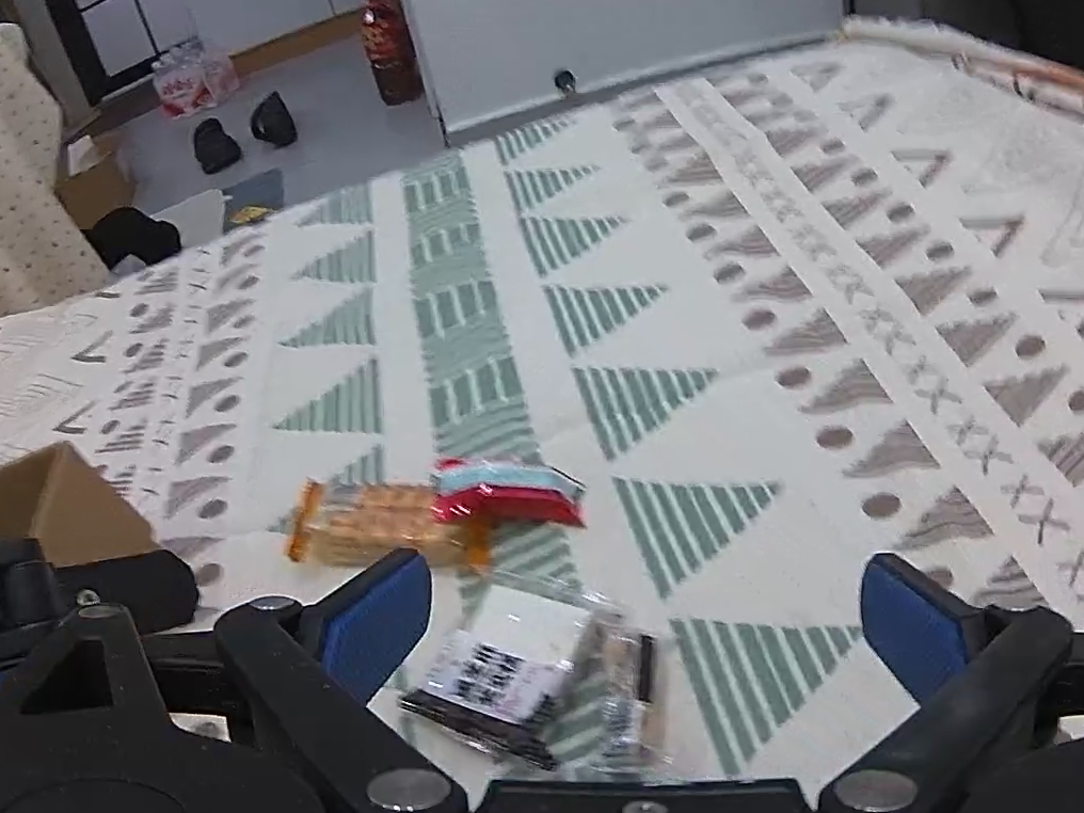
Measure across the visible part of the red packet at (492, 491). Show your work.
Real span ≈ 7.0 cm
Endpoints: (434, 489), (584, 495)
Apparent span = √((584 - 434)² + (495 - 489)²) = 150 px
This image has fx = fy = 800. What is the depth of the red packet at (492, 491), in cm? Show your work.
Distance = focal length × real span / apparent span = 800 × 7.0 / 150 = 37.3 cm
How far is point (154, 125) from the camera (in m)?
2.268
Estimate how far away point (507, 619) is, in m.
0.309
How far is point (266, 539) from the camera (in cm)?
38.0
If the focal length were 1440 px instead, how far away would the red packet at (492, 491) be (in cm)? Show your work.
Distance = focal length × real span / apparent span = 1440 × 7.0 / 150 = 67.2 cm
